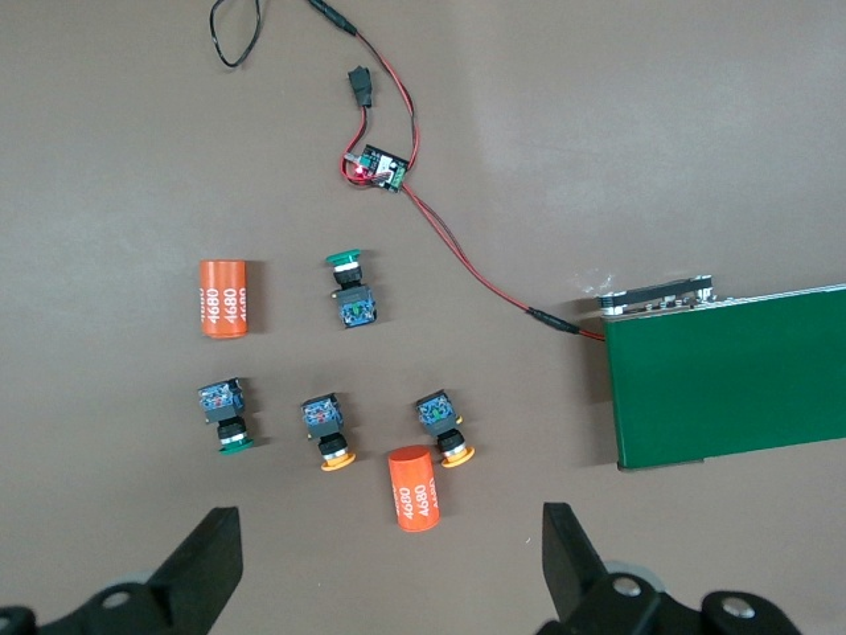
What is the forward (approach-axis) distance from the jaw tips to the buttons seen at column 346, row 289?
38.6 centimeters
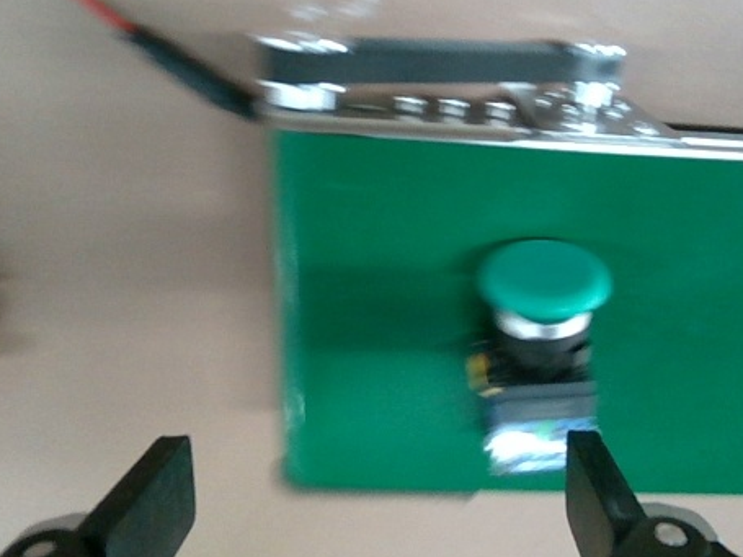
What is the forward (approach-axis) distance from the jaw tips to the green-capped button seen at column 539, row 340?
4.9 centimeters
